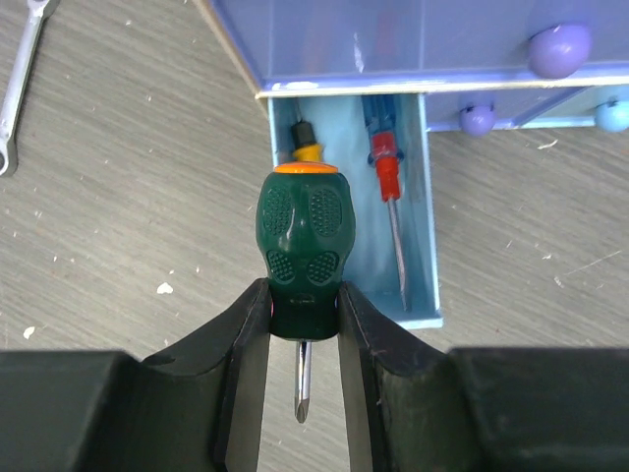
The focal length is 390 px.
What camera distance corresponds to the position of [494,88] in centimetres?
17.1

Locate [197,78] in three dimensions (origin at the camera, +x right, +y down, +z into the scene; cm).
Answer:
(-7.6, -11.0, 26.1)

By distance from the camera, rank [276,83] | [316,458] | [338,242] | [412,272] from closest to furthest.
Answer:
[338,242]
[276,83]
[412,272]
[316,458]

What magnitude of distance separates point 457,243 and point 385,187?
0.247ft

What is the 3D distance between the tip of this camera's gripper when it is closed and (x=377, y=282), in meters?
0.12

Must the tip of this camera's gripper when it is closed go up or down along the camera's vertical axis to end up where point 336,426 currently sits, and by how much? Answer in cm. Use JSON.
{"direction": "down", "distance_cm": 10.9}

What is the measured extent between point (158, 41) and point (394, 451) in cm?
28.8

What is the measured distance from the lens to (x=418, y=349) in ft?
0.26

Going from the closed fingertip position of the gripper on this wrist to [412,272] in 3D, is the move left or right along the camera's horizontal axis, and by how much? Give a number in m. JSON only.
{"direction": "right", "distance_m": 0.059}

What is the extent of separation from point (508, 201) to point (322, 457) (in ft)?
0.70

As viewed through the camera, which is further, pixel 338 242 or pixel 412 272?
pixel 412 272

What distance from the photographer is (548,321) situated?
0.25 meters

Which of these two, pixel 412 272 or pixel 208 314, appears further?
pixel 208 314

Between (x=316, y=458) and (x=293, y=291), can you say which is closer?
(x=293, y=291)

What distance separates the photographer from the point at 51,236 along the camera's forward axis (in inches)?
10.68

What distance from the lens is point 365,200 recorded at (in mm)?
253

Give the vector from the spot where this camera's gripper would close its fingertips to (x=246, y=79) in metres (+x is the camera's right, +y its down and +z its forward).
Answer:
(-0.024, -0.085, 0.011)

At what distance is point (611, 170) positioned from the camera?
24.6 centimetres

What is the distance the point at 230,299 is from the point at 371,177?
0.411 ft

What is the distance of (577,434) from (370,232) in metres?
0.23

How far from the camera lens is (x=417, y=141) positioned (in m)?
0.19

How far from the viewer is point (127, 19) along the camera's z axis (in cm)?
26.2

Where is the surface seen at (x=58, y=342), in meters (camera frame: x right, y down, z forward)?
(-0.180, 0.073, 0.275)

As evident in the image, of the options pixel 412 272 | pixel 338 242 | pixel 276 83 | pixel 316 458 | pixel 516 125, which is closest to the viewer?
pixel 338 242

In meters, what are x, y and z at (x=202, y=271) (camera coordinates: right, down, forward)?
(-0.073, 0.022, 0.265)

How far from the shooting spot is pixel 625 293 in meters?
0.25

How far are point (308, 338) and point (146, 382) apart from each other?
0.09 m
